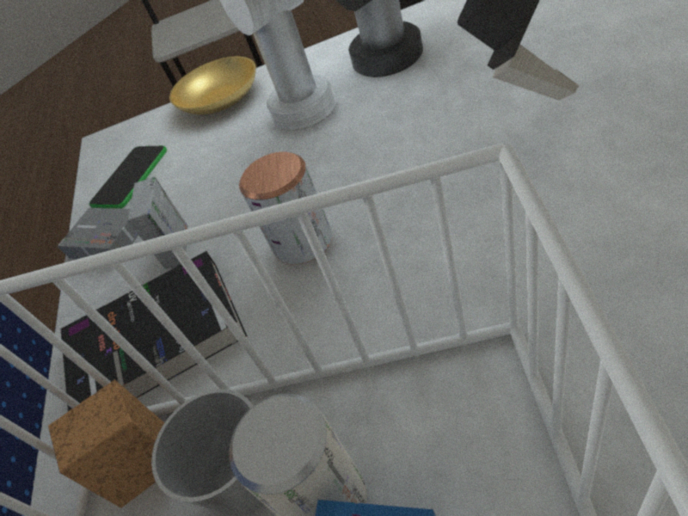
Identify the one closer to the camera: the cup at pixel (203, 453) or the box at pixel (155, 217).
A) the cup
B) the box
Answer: A) the cup
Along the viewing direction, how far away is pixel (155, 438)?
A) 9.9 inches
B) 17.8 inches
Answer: B) 17.8 inches
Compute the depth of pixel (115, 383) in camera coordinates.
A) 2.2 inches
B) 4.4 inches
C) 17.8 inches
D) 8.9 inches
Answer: C) 17.8 inches
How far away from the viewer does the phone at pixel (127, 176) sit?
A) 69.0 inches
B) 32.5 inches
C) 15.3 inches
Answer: B) 32.5 inches
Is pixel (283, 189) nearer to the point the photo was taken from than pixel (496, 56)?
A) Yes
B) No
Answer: B) No
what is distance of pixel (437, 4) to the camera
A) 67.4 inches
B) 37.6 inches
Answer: B) 37.6 inches
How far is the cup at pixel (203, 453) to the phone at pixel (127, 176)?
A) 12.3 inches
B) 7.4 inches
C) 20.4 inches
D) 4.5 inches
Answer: C) 20.4 inches
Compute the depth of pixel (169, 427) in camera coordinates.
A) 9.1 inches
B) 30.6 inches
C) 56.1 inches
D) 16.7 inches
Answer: D) 16.7 inches
